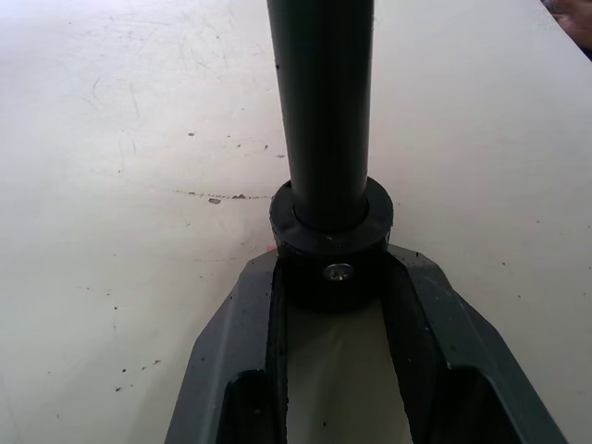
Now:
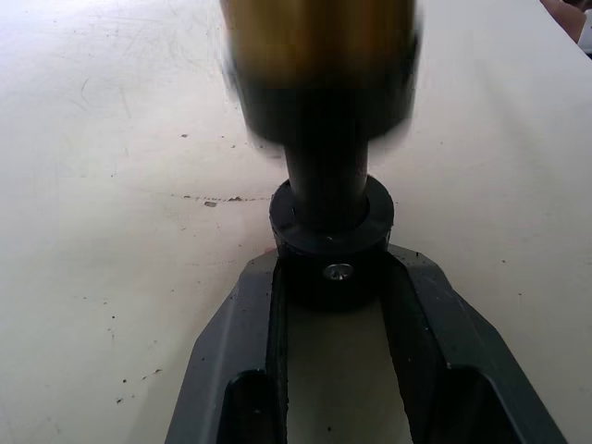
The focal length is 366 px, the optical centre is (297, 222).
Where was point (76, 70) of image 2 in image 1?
[88, 70]
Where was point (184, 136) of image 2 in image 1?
[191, 135]
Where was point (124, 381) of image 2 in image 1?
[123, 370]
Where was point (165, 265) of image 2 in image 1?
[168, 260]
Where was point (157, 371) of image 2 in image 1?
[156, 362]
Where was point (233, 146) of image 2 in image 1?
[239, 145]
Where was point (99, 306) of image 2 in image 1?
[102, 297]
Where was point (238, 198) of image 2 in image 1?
[241, 196]
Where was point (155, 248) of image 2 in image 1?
[159, 242]
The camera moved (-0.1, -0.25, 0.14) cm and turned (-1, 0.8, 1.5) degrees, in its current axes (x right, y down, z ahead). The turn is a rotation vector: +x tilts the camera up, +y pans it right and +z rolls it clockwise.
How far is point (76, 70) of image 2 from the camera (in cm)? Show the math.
Same point in image 1: (88, 70)
Lens distortion: small
Without the rotation = (88, 70) rotated by (1, -0.8, -1.5) degrees = (76, 67)
Parallax in y = 67 - 70 = -3 px, too small to triangulate
Depth ≈ 18.5 cm
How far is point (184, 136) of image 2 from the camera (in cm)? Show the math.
Same point in image 1: (191, 135)
Lens distortion: small
Without the rotation = (191, 135) rotated by (1, -0.8, -1.5) degrees = (183, 131)
Parallax in y = 131 - 136 = -5 px, too small to triangulate
Depth ≈ 14.8 cm
